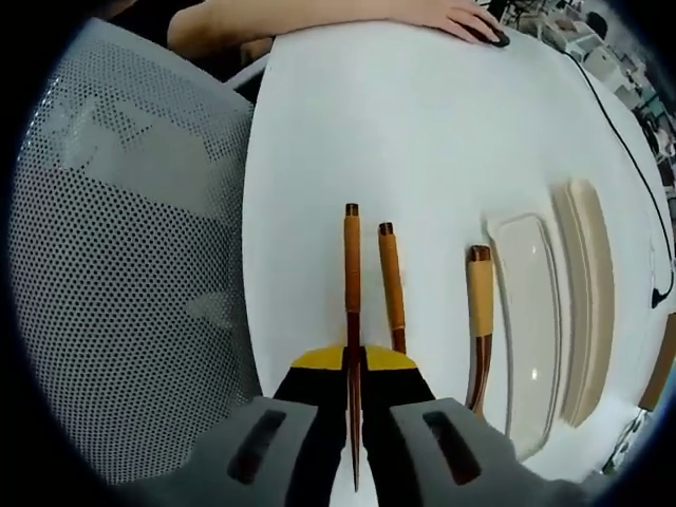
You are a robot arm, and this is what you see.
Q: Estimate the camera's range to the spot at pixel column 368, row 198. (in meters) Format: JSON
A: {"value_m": 0.134}
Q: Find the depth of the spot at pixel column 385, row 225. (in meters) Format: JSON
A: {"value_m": 0.127}
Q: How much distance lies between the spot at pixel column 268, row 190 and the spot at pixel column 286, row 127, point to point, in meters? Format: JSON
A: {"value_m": 0.054}
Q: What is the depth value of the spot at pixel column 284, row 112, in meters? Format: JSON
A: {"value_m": 0.151}
